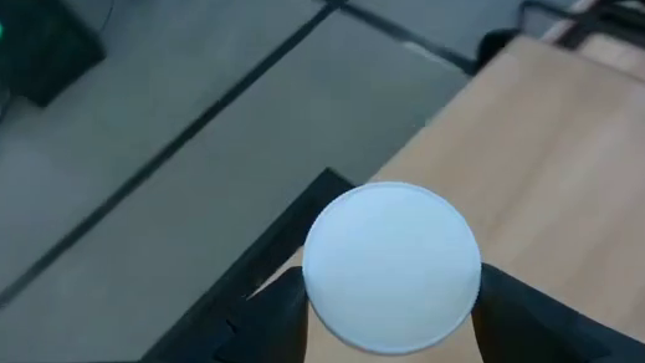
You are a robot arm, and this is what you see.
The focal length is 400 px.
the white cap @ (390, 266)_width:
44 mm
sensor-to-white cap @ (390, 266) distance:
99 mm
